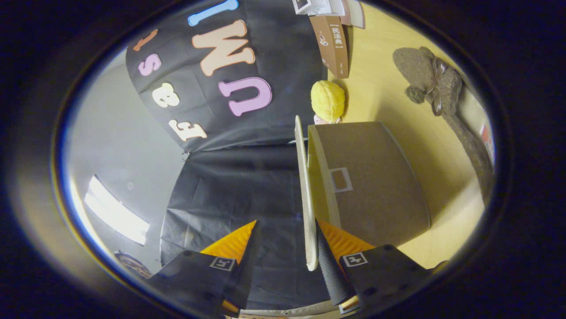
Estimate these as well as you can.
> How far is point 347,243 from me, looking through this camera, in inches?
3.2 in.
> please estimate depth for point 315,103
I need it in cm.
47.2 cm.
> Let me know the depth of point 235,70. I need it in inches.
24.4 in.
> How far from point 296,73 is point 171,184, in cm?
159.3 cm.
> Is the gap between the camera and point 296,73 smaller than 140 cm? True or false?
True.
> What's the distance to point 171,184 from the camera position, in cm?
115.7 cm.
